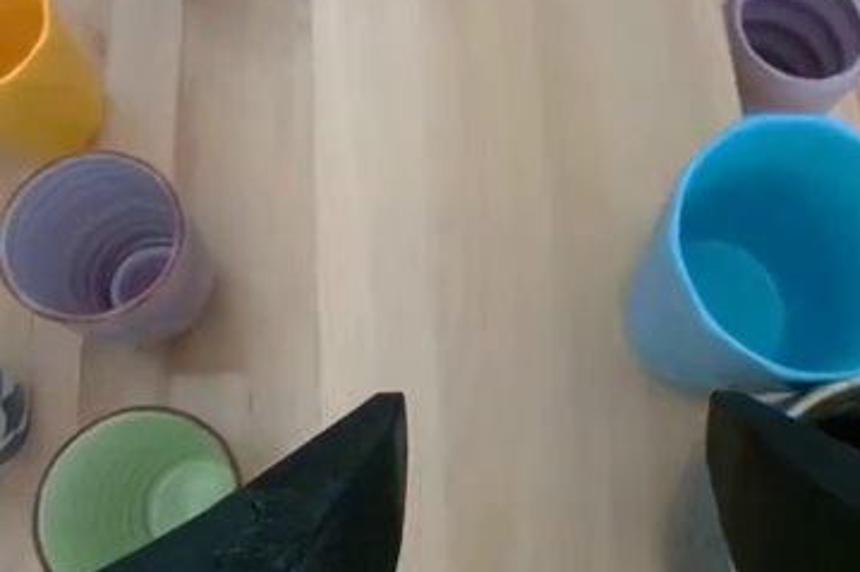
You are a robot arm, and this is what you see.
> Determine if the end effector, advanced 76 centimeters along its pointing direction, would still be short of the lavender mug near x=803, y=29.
No.
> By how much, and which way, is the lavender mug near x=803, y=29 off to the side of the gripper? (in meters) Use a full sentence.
The lateral move that lines the hand up with the lavender mug near x=803, y=29 is 0.171 meters to the right.
